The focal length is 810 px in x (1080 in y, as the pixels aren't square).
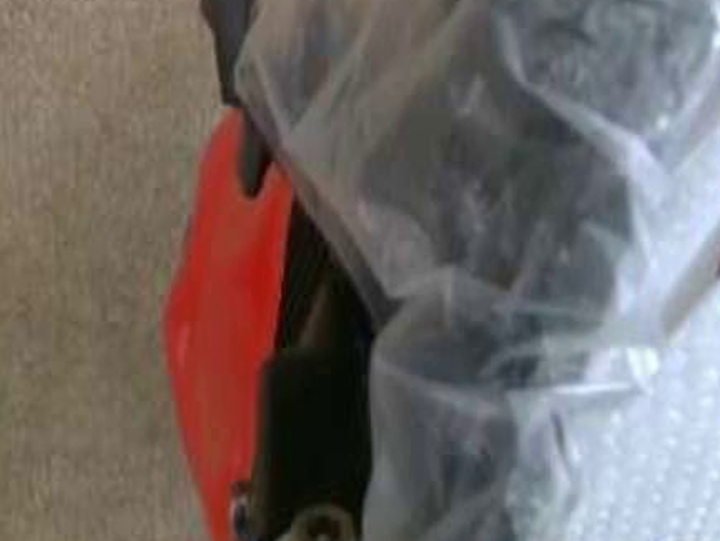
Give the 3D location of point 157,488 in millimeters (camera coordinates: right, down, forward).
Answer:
(-104, 83, 402)

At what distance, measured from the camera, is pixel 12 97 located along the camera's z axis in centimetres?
38.4

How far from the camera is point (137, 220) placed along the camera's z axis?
1.341 feet

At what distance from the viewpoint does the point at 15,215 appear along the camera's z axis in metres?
0.380

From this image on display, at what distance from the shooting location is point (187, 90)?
16.75 inches

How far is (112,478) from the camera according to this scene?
39.2 cm

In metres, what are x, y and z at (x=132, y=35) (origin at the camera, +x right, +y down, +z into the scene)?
(-0.118, -0.090, 0.414)

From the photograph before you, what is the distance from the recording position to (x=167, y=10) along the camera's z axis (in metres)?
0.423

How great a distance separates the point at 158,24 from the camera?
421 mm

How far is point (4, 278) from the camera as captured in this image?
0.375 meters

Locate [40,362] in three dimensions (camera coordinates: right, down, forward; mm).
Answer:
(-155, 33, 380)

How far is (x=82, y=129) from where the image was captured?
399 millimetres
